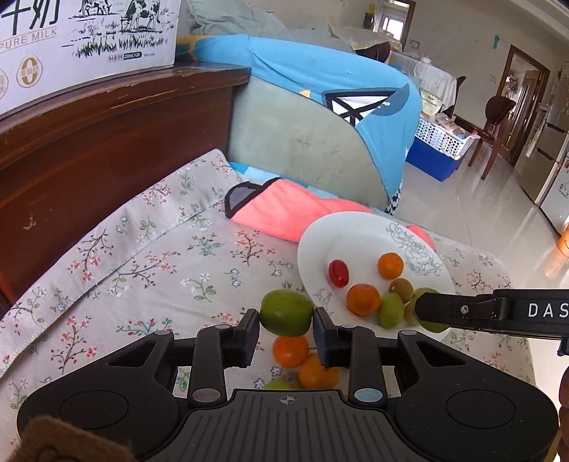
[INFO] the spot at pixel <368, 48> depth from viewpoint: 157.0 centimeters.
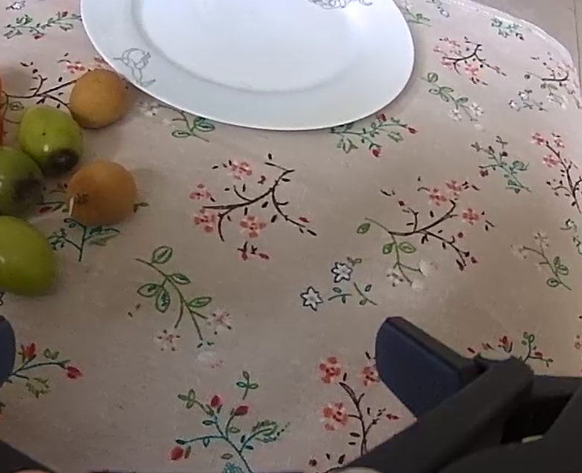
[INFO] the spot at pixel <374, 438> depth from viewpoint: 20.4 centimeters.
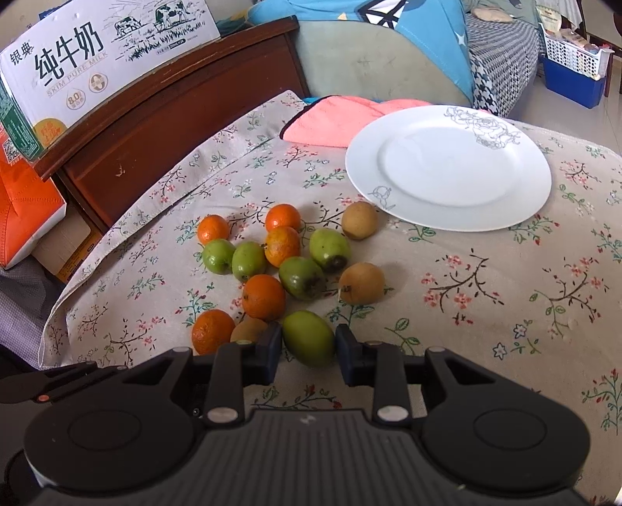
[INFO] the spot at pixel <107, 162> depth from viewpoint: 30.6 centimeters.
